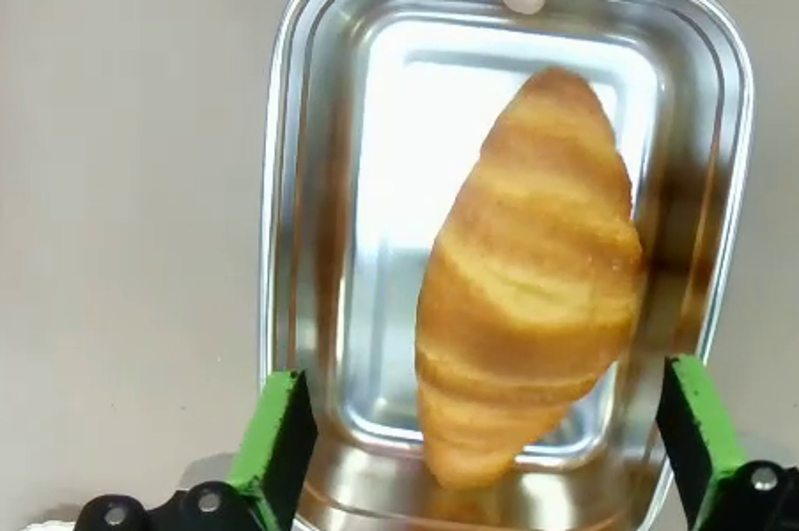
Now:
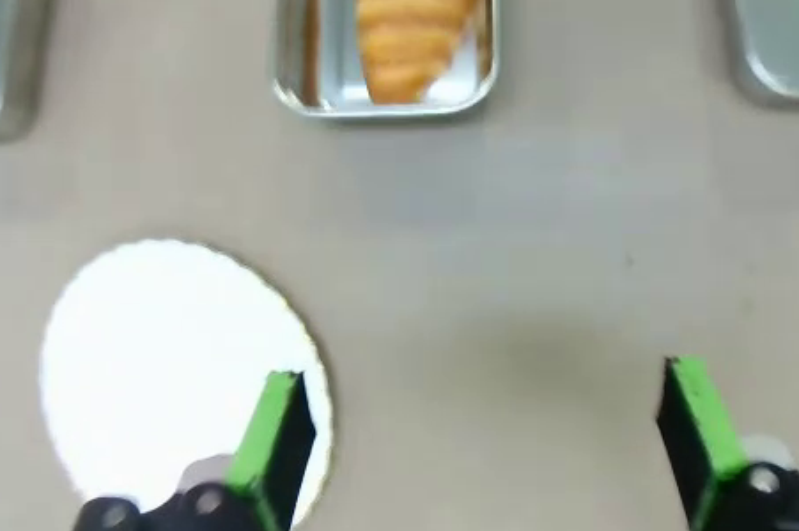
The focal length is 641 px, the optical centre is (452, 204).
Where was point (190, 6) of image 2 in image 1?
[109, 188]
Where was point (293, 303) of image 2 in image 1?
out of view
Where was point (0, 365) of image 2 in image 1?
out of view
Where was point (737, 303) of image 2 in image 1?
out of view
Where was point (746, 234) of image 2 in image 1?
out of view
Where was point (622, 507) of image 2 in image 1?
out of view
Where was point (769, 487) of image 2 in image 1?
on the gripper
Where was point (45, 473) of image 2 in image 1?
out of view
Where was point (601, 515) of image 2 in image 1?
out of view
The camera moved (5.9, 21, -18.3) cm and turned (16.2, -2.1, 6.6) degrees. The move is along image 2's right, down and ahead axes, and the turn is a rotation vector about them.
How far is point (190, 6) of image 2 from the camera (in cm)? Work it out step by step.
In image 1: (109, 188)
Lens distortion: too large to triangulate
Depth ≈ 40.4 cm
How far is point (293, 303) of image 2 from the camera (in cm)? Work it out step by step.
In image 1: out of view, so can't triangulate
Depth ≈ 38.2 cm
